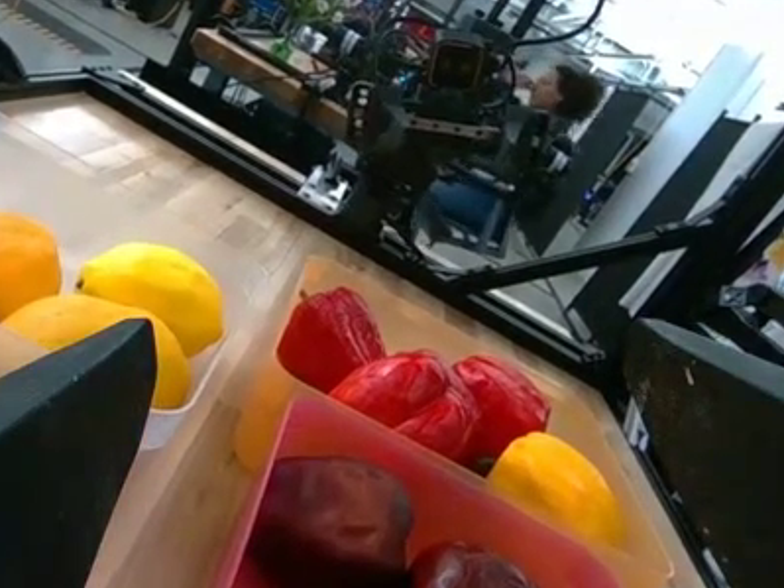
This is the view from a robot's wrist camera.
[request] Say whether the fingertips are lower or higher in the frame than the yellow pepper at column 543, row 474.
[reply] higher
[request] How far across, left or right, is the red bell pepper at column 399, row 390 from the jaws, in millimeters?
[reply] 22 mm right
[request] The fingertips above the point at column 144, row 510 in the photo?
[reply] yes
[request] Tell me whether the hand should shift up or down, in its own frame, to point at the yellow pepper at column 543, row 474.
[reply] down
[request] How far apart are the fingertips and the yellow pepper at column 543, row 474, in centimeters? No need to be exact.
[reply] about 32 cm
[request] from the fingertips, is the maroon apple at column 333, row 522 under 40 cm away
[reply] yes
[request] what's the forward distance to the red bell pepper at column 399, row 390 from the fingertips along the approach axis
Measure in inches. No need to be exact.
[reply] about 8 in
